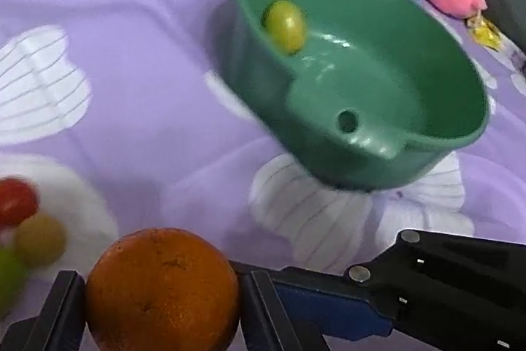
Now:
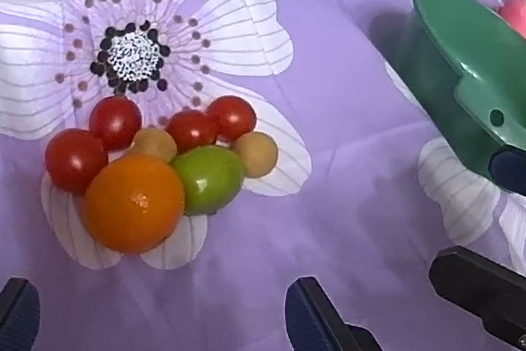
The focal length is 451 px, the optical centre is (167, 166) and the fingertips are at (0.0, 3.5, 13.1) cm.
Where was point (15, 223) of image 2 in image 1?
out of view
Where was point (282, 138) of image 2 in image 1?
[78, 205]
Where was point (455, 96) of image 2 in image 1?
[287, 106]
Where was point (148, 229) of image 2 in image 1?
out of view
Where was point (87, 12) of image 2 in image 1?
out of view
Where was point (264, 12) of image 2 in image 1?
[50, 55]
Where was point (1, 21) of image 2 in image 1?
out of view
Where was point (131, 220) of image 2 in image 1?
out of view
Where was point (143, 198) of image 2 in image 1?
out of view
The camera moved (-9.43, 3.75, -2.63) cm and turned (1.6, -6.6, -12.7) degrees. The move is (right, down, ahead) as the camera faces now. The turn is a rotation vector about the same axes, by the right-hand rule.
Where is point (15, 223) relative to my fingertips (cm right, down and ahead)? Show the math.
Same point in image 1: out of view, so can't triangulate
Depth ≈ 17.7 cm
Right of the camera ≈ -6.2 cm
Down from the camera ≈ 2.3 cm
From the fingertips = (right, down, depth) − fingertips = (-6.2, 2.3, 17.7) − (0.0, 3.5, 13.1) = (-6.2, -1.2, 4.6) cm
Between the fingers? no
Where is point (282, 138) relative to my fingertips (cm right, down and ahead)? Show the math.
Same point in image 1: (78, 205)
Lens distortion: small
Corrected for the turn = (78, 205) rotated by (-1.6, 6.6, 12.7) degrees = (123, 202)
Disparity in x = 123 − 282 = -159 px
Pixels from centre = 123 − 167 = -44 px
Depth = (focal length × move right − pixels from centre × move ahead) ÷ disparity = (451 × (-9.43) − (-44) × (-2.63)) ÷ (-159) = (-4252.93 − 115.72) ÷ (-159) = -4368.65 ÷ (-159) = 27.5 cm
Right of the camera ≈ 7.2 cm
Down from the camera ≈ -1.8 cm
From the fingertips = (right, down, depth) − fingertips = (7.2, -1.8, 27.5) − (0.0, 3.5, 13.1) = (7.2, -5.3, 14.4) cm
Between the fingers? no
